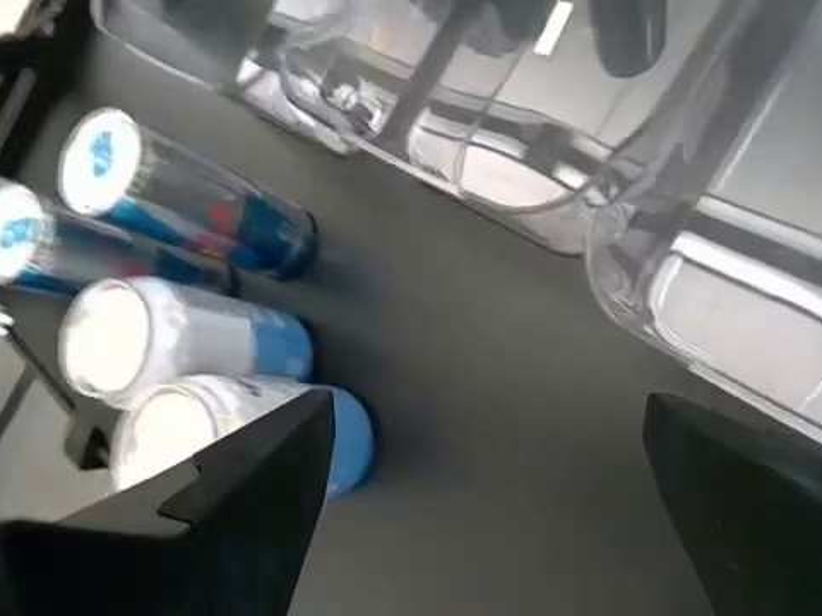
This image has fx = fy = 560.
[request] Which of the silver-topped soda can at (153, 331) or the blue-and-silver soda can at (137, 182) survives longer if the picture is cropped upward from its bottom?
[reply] The blue-and-silver soda can
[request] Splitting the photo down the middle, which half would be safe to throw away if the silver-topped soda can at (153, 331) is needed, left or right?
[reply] Right
